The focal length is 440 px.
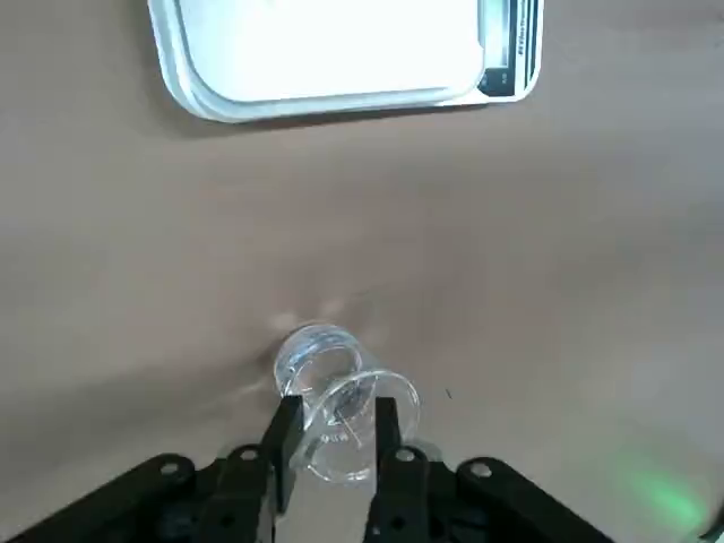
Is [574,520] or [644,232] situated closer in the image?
[574,520]

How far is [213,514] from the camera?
80 mm

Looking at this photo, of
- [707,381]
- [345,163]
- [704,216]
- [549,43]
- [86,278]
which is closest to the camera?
[86,278]

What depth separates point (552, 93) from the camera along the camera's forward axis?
286 mm

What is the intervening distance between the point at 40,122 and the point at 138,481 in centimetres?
16.3

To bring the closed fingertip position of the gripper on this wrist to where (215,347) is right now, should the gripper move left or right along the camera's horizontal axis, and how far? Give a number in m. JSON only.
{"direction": "left", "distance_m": 0.072}

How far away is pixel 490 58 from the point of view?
0.236 metres

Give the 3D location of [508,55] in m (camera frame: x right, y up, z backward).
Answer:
(0.080, 0.123, -0.241)

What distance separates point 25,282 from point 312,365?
0.140 m

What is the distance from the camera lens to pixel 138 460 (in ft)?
0.772

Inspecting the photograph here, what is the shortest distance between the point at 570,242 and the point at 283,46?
0.248 m

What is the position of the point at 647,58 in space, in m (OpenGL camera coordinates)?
(0.204, 0.158, -0.313)

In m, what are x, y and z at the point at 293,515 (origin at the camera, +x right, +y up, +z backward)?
(-0.046, -0.156, -0.287)

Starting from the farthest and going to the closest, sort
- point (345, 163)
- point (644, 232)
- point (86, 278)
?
point (644, 232) > point (345, 163) > point (86, 278)

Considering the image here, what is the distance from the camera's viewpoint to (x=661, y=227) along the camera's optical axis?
36.7 cm

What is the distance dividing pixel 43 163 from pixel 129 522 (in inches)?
6.47

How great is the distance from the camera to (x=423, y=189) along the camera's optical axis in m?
0.265

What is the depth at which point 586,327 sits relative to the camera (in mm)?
359

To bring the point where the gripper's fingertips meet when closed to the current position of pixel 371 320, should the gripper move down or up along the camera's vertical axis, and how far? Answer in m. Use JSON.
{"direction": "up", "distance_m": 0.024}

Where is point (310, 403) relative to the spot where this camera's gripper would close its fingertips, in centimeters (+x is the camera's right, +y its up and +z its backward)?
(-2.0, -1.5, -7.5)

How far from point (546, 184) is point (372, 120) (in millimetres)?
139

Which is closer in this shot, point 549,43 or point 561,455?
point 549,43

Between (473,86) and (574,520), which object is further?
(473,86)

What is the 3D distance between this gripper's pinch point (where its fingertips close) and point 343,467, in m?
0.071

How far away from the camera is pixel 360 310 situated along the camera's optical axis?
268 millimetres

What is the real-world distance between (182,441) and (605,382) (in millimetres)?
349

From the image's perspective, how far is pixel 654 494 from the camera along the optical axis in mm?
478
